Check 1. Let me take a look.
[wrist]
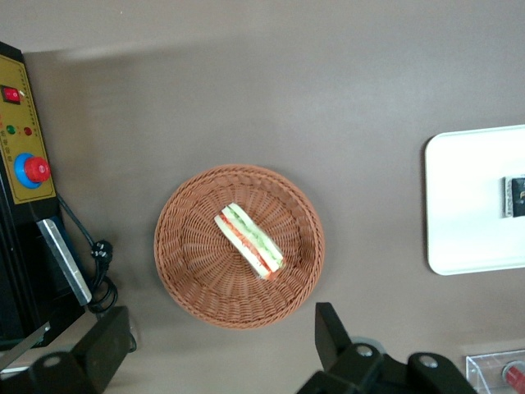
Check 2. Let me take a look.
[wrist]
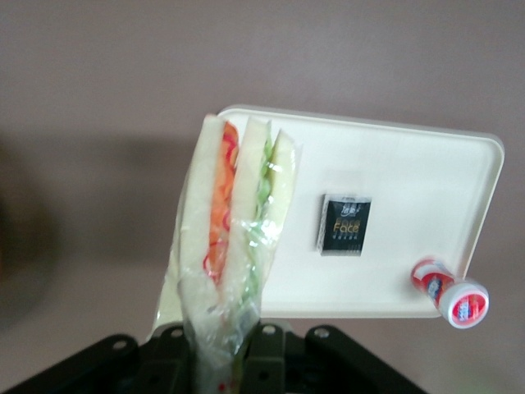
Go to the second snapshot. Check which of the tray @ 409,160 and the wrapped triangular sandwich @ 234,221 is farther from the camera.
The tray

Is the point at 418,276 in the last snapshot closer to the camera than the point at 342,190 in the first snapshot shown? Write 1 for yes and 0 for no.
1

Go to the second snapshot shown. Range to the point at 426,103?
Approx. 0.389 m

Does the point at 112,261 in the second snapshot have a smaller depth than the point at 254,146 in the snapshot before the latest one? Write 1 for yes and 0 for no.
1

